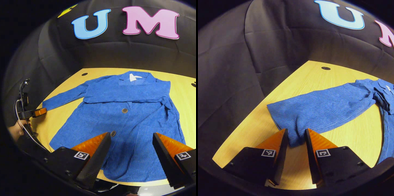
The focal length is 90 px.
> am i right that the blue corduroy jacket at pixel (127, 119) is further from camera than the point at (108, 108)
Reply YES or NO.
NO
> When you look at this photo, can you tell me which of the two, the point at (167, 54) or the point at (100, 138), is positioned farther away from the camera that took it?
point at (167, 54)
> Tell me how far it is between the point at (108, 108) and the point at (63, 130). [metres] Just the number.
0.210
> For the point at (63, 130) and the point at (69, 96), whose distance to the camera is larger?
point at (69, 96)
